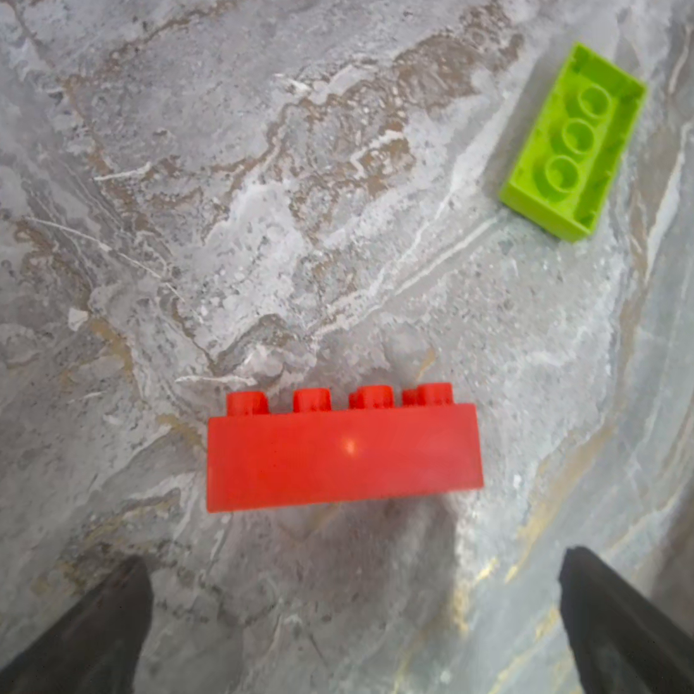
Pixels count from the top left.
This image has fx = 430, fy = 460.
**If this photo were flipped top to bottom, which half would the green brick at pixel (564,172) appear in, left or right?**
Right

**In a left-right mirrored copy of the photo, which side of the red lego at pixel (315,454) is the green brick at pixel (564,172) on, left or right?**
Left

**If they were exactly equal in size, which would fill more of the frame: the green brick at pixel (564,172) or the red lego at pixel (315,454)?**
The red lego

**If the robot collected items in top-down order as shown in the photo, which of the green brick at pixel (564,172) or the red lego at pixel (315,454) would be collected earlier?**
The green brick

